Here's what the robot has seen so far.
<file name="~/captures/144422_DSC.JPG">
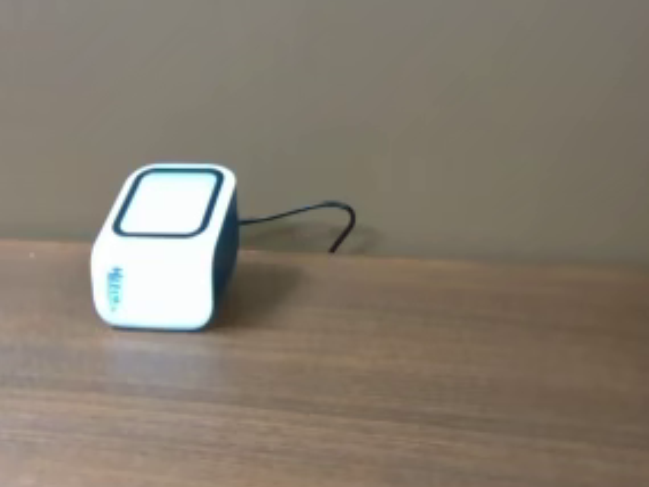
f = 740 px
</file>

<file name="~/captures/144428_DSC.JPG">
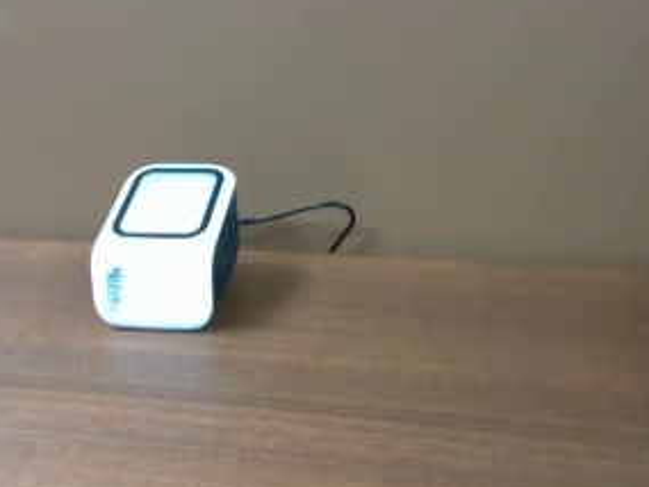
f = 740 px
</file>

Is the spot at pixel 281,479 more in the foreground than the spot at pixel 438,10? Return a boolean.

true

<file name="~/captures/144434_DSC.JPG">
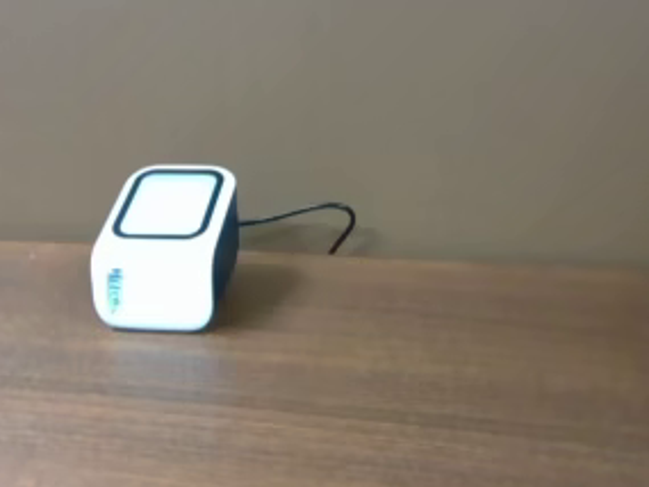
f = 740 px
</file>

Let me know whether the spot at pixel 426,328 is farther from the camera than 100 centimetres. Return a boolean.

false

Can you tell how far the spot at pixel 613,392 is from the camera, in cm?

44.1

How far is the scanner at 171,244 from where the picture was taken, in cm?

51.7

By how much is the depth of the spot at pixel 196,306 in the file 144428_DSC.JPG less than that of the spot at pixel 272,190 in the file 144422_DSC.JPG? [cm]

12.7

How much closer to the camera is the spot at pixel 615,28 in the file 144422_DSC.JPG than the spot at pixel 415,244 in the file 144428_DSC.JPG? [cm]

9.7

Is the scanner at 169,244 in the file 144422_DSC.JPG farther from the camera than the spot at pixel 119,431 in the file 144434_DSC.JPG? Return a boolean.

true

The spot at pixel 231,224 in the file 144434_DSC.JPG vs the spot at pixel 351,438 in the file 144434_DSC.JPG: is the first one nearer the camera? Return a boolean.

false

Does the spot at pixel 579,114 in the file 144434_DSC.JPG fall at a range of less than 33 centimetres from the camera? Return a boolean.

false

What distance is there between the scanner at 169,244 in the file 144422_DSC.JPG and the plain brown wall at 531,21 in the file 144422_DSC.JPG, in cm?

31.1

